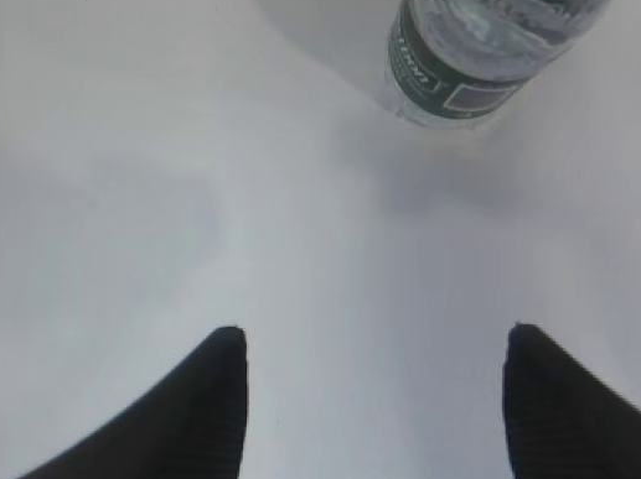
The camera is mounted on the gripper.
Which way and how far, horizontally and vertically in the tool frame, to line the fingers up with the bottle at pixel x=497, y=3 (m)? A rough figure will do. Move 0.03 metres right and 0.07 metres up.
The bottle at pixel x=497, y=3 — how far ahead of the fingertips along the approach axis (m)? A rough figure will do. Roughly 0.07 metres ahead of the tips.
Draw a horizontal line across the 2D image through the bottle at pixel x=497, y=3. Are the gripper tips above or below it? In the 2D image, the gripper tips are below the bottle at pixel x=497, y=3.
